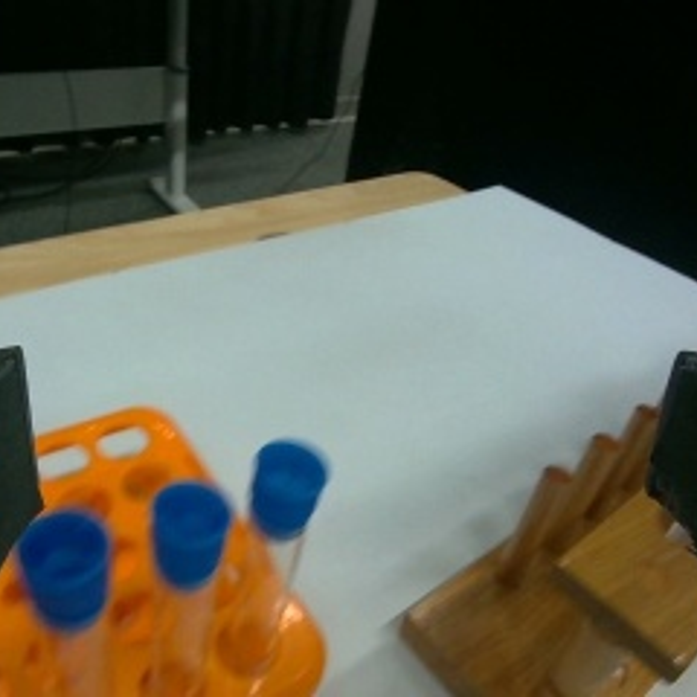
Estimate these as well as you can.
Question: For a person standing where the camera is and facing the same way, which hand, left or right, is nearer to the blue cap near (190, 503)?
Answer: left

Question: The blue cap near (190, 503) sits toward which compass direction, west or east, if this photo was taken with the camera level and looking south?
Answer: east

